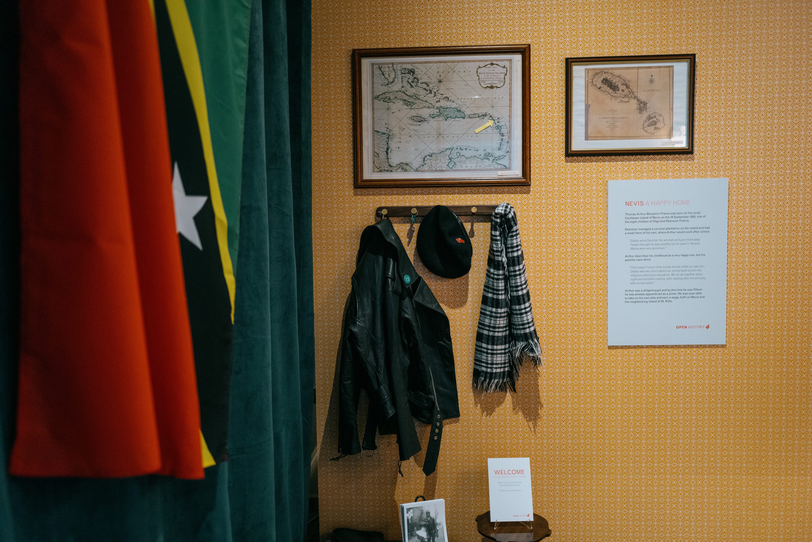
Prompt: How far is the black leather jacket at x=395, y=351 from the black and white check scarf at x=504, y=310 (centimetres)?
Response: 39.8 cm

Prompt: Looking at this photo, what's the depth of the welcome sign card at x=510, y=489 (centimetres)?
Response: 170.0 cm

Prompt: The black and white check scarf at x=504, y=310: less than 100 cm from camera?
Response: no

